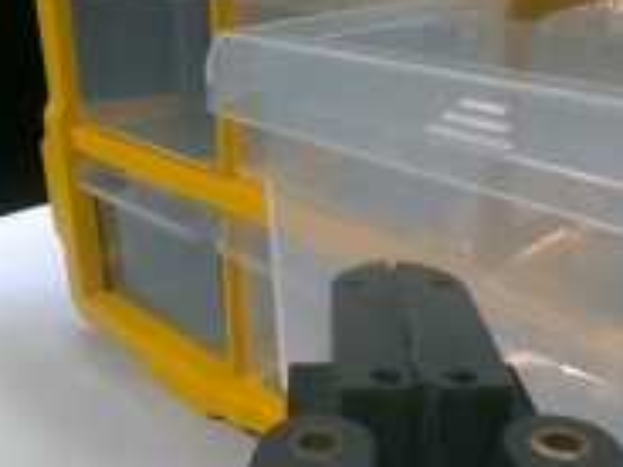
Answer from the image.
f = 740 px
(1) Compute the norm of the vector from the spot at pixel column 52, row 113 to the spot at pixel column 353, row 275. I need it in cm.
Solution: 30 cm.
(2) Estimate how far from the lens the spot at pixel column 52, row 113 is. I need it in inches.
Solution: 15 in.
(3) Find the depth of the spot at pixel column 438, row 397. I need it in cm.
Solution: 8 cm.
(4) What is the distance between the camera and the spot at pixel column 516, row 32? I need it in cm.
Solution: 20 cm.
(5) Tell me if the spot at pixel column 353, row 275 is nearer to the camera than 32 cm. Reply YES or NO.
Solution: YES.
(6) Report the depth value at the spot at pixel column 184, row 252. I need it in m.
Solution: 0.35 m.
